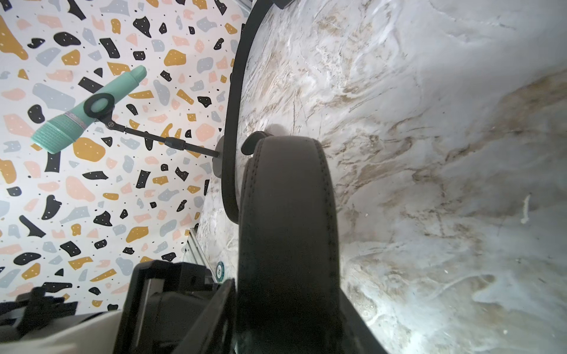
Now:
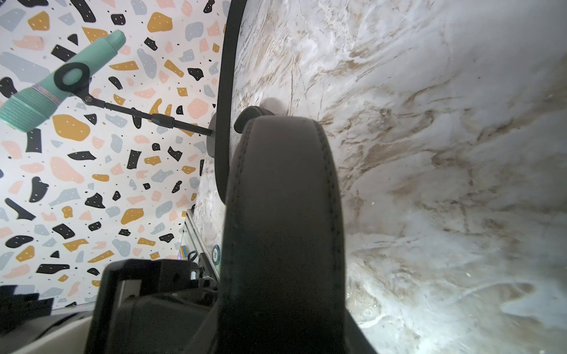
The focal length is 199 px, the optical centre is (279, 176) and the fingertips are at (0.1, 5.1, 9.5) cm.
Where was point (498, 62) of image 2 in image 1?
[456, 101]
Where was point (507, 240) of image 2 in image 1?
[473, 240]
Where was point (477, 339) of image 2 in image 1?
[456, 327]
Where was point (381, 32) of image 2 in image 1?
[368, 74]
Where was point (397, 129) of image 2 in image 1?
[384, 152]
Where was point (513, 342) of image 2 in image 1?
[484, 326]
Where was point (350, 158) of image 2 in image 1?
[346, 176]
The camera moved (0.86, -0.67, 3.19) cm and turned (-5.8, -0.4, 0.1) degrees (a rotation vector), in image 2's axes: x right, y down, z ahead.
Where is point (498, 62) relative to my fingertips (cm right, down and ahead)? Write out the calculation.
Same point in image 1: (456, 101)
Lens distortion: small
Without the rotation = (456, 101) rotated by (5.8, 0.4, -0.1) degrees = (466, 76)
Shift in x = 466 - 498 = -32 px
Pixels from centre = 466 - 279 = 187 px
Depth = (focal length · move right - pixels from centre · move ahead) / shift = (199 · 0.86 - 187 · 3.19) / (-32) = (171.14 - 596.53) / (-32) = -425.39 / (-32) = 13.3 cm
Right of the camera ≈ 14.7 cm
Down from the camera ≈ -7.1 cm
Offset = (right, down, depth) - fingertips = (14.7, -7.1, 13.3) - (0.1, 5.1, 9.5) = (14.6, -12.2, 3.8) cm
Would closing now pinch that exact spot? no
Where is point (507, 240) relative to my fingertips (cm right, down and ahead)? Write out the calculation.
Same point in image 1: (473, 240)
Lens distortion: small
Without the rotation = (473, 240) rotated by (5.8, 0.4, -0.1) degrees = (471, 218)
Shift in x = 471 - 507 = -36 px
Pixels from centre = 471 - 279 = 192 px
Depth = (focal length · move right - pixels from centre · move ahead) / shift = (199 · 0.86 - 192 · 3.19) / (-36) = (171.14 - 612.48) / (-36) = -441.34 / (-36) = 12.3 cm
Right of the camera ≈ 14.2 cm
Down from the camera ≈ 3.7 cm
Offset = (right, down, depth) - fingertips = (14.2, 3.7, 12.3) - (0.1, 5.1, 9.5) = (14.1, -1.4, 2.8) cm
Would closing now pinch that exact spot? no
